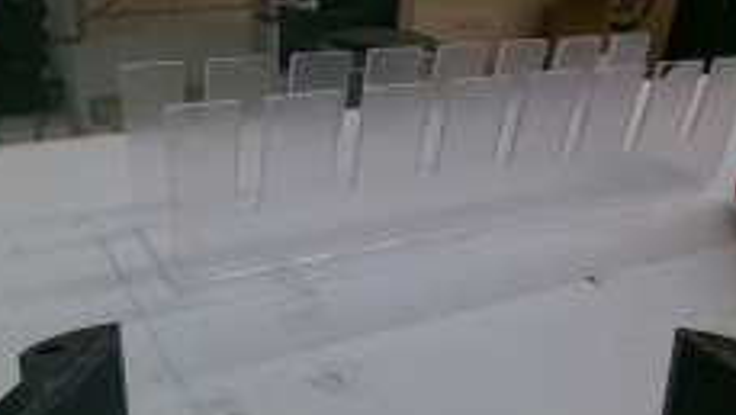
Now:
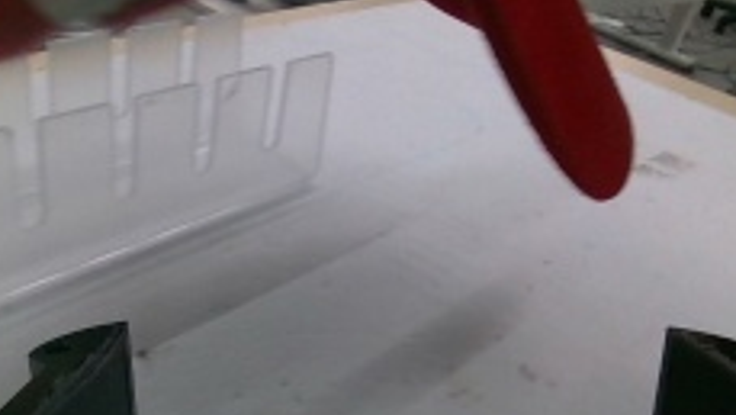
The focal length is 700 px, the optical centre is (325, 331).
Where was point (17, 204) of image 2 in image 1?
[497, 145]
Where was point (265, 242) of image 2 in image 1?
[676, 221]
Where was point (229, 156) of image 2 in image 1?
[652, 140]
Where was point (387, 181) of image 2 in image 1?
out of view
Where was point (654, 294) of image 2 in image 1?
out of view
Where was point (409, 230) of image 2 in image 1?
out of view
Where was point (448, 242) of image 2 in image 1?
out of view
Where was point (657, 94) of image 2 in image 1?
out of view
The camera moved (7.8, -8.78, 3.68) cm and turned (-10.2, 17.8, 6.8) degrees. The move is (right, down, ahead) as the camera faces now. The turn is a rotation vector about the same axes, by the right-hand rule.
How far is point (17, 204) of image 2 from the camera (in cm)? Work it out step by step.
Same point in image 1: (497, 145)
Lens distortion: small
Without the rotation = (497, 145) rotated by (10.2, -17.8, -6.8) degrees = (248, 2)
Disparity in x = 248 − 17 = 231 px
Pixels from centre = 248 − 325 = -77 px
Depth = (focal length × move right − pixels from centre × move ahead) / disparity = (700 × 7.8 − (-77) × 3.68) / 231 = (5460 − (-283.36)) / 231 = 5743.36 / 231 = 24.9 cm
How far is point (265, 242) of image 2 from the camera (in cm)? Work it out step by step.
Same point in image 1: (676, 221)
Lens distortion: small
Without the rotation = (676, 221) rotated by (10.2, -17.8, -6.8) degrees = (422, 78)
Disparity in y = 78 − 242 = -164 px
Pixels from centre = 78 − 331 = -253 px
Depth = (focal length × move down − pixels from centre × move ahead) / disparity = (700 × (-8.78) − (-253) × 3.68) / (-164) = (-6146 − (-931.04)) / (-164) = -5214.96 / (-164) = 31.8 cm
